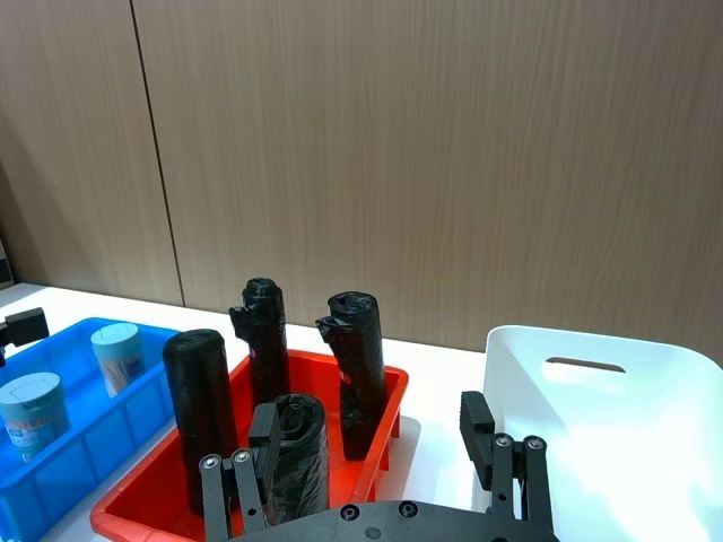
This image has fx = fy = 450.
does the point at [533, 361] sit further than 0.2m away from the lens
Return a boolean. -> True
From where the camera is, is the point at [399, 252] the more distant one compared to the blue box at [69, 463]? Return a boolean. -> True
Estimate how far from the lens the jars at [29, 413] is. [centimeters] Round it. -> 40cm.
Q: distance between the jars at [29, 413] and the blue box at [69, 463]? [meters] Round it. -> 0.07m.
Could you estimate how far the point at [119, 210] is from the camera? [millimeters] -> 730mm.
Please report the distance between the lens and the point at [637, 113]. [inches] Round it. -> 19in.
